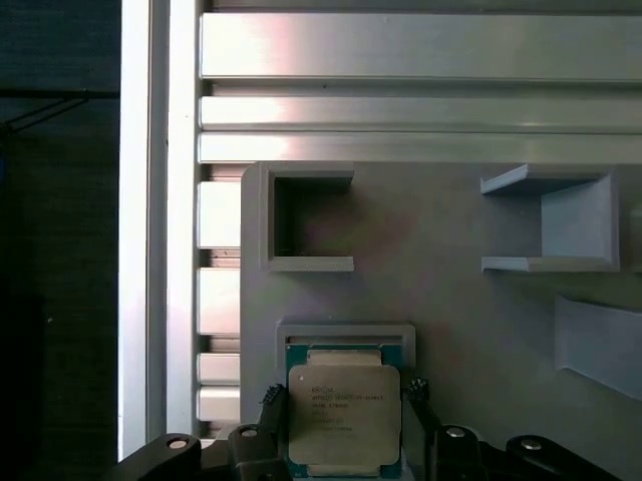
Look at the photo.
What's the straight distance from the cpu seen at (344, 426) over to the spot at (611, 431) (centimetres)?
approximately 12.6 cm
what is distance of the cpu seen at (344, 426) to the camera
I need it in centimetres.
approximately 15.0 cm
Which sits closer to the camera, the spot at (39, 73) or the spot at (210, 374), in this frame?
the spot at (210, 374)
